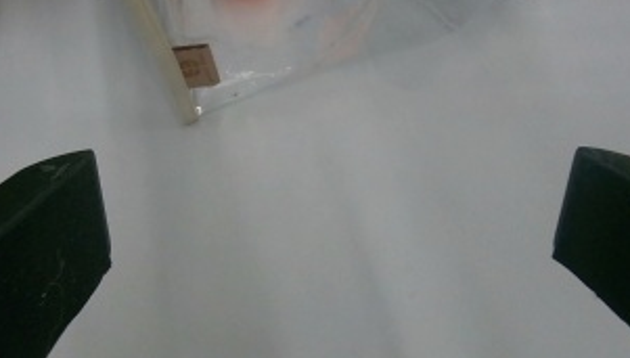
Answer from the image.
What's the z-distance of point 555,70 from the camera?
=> Roughly 26.3 centimetres
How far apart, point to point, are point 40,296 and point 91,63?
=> Roughly 26.0 centimetres
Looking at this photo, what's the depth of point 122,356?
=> Roughly 22.3 centimetres
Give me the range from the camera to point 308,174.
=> Roughly 25.1 centimetres
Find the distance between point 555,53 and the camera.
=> Roughly 26.7 centimetres
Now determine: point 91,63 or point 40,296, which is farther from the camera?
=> Point 91,63
